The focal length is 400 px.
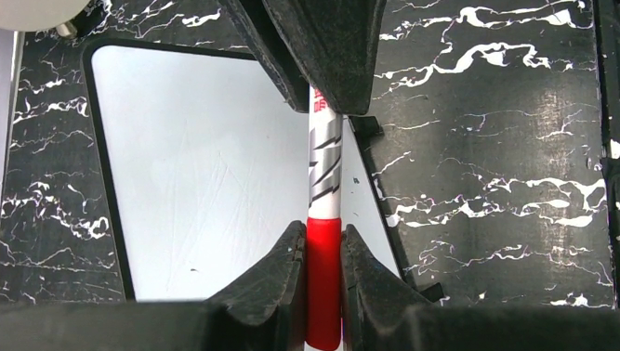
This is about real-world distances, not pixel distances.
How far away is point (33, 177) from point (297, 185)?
42.7 cm

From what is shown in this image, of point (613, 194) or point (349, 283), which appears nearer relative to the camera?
point (349, 283)

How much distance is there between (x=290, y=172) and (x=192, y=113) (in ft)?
0.266

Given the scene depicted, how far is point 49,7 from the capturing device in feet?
1.632

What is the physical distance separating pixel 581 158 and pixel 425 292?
0.171 metres

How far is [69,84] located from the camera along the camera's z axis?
0.546 meters

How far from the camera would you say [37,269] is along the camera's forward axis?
20.29 inches

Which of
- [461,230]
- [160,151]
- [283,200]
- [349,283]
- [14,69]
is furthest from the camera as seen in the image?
[14,69]

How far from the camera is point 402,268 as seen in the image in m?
0.356

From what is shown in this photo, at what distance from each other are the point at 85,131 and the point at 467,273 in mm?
479

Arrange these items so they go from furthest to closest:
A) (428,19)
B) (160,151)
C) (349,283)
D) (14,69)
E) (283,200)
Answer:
(14,69) > (428,19) > (283,200) > (160,151) > (349,283)

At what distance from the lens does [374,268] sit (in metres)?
0.094

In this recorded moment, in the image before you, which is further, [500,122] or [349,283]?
[500,122]

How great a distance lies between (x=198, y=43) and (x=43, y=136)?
257mm

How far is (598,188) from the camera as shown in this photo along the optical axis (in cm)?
31.1

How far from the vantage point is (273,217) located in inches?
11.19

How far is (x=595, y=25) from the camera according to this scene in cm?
33.1

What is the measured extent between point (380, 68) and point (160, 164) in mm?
237

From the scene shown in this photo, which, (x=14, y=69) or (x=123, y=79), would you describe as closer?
(x=123, y=79)

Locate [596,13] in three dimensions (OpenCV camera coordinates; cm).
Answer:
(24.6, -14.0, 33.2)

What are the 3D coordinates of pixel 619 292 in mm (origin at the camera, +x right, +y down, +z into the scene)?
(241, 92, 297)

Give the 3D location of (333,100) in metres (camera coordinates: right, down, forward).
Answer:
(0.006, -0.020, 0.111)

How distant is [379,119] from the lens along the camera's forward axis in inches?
15.20
